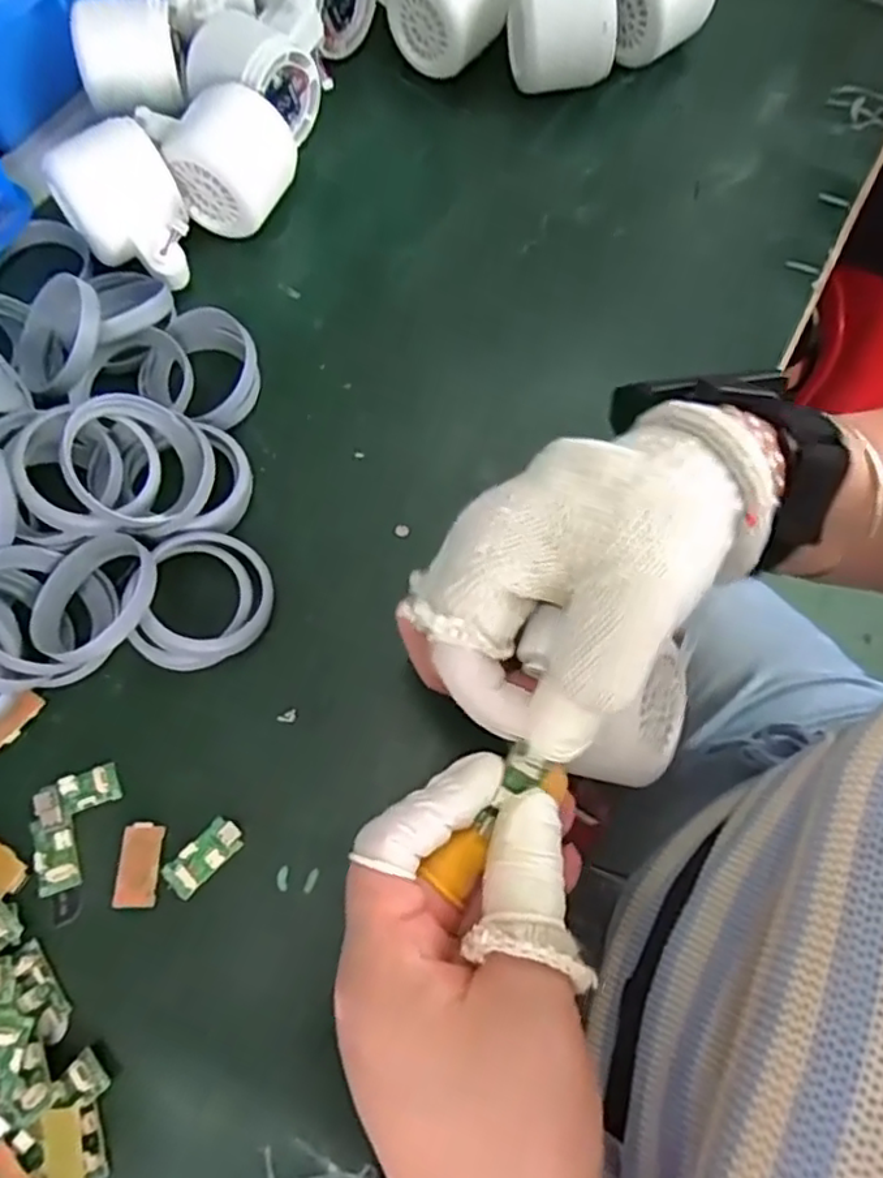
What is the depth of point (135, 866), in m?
0.305
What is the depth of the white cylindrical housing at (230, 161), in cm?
40.3
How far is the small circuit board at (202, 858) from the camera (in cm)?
30.9
